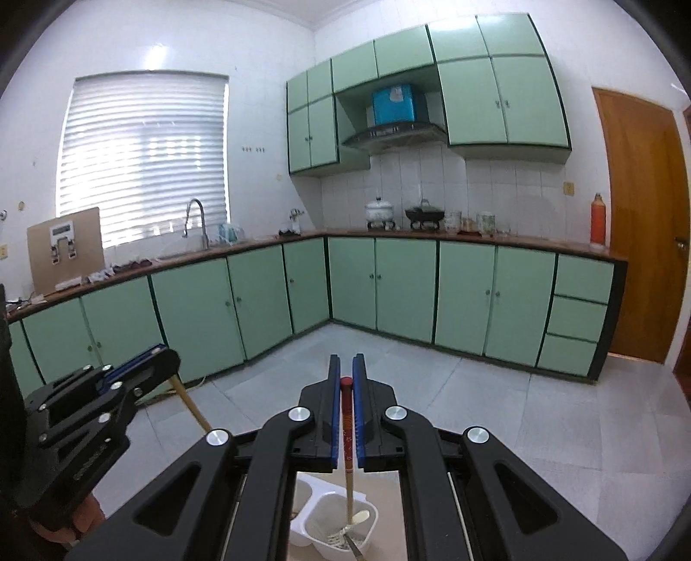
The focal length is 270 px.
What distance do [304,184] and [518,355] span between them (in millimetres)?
2441

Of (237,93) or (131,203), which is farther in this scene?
(237,93)

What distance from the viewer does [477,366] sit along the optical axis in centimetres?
150.7

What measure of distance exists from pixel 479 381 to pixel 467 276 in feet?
2.076

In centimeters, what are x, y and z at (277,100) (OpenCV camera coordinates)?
(-67.4, -192.4, 206.4)

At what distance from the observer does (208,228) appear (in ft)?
6.153

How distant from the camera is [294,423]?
0.241 feet

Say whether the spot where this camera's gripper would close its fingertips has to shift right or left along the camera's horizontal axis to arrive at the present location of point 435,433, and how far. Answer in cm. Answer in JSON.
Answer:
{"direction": "right", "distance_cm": 2.6}

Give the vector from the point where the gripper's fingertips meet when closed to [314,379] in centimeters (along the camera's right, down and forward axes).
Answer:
(-18.7, 48.1, 140.1)

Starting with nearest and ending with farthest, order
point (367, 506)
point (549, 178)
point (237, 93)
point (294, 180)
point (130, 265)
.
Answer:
point (367, 506), point (130, 265), point (549, 178), point (237, 93), point (294, 180)

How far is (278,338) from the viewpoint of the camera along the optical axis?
74.17 inches

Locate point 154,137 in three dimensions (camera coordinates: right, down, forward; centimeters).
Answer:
(-142.6, -117.2, 132.9)

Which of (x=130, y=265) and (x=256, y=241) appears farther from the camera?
(x=256, y=241)

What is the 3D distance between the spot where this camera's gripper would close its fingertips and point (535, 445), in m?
1.266

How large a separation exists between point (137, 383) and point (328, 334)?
2.052 m

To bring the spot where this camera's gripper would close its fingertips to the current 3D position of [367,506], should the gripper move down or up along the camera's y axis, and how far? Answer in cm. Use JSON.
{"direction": "down", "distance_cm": 20.7}

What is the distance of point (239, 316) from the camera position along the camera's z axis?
5.220ft

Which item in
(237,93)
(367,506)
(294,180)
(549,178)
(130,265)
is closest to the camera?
(367,506)

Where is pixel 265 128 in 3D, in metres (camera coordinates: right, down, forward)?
(-0.753, -1.550, 2.059)

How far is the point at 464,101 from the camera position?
47.18 inches

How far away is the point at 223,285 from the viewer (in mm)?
1479

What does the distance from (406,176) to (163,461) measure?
8.528ft

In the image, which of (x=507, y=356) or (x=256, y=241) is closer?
(x=507, y=356)

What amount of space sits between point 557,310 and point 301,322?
1.806m

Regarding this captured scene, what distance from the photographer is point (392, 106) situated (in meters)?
1.669

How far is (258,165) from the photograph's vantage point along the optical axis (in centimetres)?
210.7

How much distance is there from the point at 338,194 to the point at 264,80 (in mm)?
1485
